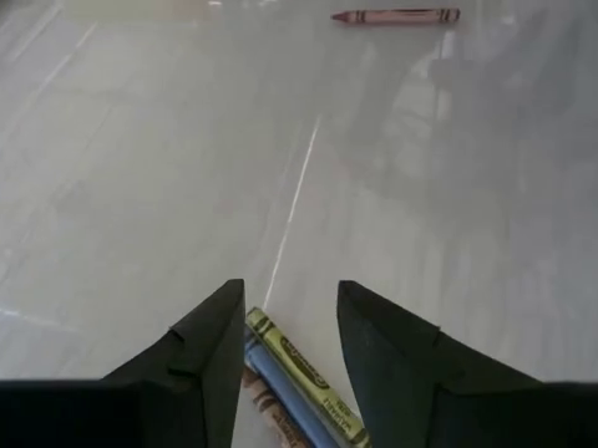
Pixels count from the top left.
What two moves in the plane perpendicular to the gripper's axis would put the TCP in line with the yellow-green crayon at column 305, row 381? -> That's 0.010 metres to the right and 0.063 metres down.
How much further along its pointing direction must the tool tip go to reach the level of the yellow-green crayon at column 305, row 381? -> 0.041 metres more.
